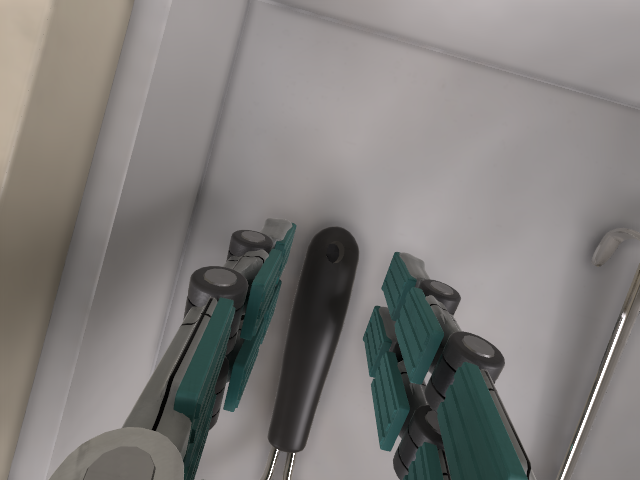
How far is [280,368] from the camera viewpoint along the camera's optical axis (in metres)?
0.20

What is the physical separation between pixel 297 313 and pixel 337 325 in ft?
0.07

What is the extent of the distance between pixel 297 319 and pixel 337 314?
0.02m

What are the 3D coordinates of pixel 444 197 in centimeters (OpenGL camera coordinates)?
(7.1, 2.4, -20.4)

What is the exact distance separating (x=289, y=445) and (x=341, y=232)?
106 millimetres

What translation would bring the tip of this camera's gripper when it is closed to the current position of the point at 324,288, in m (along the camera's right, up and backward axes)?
(-0.002, 0.003, -0.030)

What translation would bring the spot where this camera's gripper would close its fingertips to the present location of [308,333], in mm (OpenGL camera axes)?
(-10, -19, -28)

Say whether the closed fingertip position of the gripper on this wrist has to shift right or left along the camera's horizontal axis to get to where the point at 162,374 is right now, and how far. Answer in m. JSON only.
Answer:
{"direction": "left", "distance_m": 0.033}

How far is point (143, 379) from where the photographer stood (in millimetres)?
188

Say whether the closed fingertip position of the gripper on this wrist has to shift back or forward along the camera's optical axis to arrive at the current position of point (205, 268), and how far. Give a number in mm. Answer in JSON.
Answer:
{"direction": "back", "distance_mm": 50}

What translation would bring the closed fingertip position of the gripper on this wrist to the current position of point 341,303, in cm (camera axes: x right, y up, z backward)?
(0.6, -0.5, -3.2)

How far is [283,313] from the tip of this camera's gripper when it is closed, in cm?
6.0

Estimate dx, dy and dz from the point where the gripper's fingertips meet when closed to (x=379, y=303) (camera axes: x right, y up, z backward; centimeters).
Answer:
(2.9, -0.9, -5.6)

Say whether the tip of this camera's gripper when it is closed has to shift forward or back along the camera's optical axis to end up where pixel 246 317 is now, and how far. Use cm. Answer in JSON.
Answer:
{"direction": "back", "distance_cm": 4.4}

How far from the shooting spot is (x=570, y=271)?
207 mm

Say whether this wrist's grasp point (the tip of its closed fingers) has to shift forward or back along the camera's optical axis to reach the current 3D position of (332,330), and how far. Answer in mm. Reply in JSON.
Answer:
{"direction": "forward", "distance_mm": 30}

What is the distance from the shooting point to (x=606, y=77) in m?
0.19

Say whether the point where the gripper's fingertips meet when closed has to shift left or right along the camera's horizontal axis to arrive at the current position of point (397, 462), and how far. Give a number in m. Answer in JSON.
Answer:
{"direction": "right", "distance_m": 0.020}

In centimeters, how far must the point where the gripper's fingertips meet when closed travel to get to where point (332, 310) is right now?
3.1

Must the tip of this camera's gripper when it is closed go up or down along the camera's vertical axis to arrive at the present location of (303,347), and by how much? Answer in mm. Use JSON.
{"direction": "down", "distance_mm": 25}
